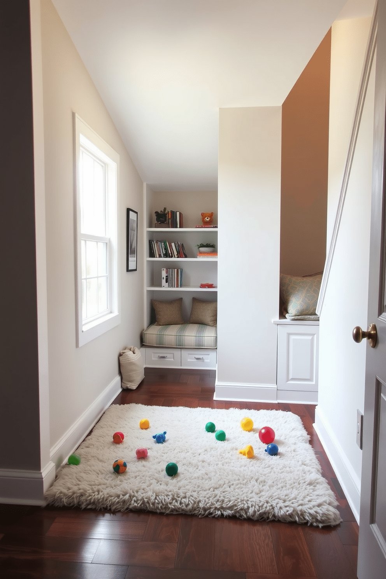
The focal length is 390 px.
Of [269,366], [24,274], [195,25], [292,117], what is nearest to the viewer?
[24,274]

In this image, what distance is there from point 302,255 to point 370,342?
306 cm

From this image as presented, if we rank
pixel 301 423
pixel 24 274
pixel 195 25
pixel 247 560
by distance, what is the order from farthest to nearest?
pixel 301 423 → pixel 195 25 → pixel 24 274 → pixel 247 560

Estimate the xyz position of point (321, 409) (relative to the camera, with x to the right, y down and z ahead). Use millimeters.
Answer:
(858, 803, 2576)

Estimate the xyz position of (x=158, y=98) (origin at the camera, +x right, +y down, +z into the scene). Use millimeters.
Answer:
(-270, -1478, 2990)

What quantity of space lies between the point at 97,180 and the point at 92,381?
1.54 m

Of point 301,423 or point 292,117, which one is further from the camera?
point 292,117

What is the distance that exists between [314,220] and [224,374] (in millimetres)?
1985

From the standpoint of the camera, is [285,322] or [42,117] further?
[285,322]

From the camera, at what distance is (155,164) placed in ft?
13.1

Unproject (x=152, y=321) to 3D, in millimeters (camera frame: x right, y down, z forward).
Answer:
(-489, 386, 4648)

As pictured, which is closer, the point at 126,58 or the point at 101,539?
the point at 101,539

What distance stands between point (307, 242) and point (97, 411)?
273 cm

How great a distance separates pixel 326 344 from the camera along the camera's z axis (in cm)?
249

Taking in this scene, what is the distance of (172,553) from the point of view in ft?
5.11

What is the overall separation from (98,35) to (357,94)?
1.59 metres

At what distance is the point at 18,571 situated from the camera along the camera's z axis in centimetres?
147

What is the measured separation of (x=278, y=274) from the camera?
3178mm

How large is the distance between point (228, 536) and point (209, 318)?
286 centimetres

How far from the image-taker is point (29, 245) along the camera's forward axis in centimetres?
181

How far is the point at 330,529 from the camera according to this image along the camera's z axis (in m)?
1.70

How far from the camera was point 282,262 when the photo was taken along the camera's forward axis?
4211 millimetres

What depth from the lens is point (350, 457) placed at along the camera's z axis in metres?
1.92
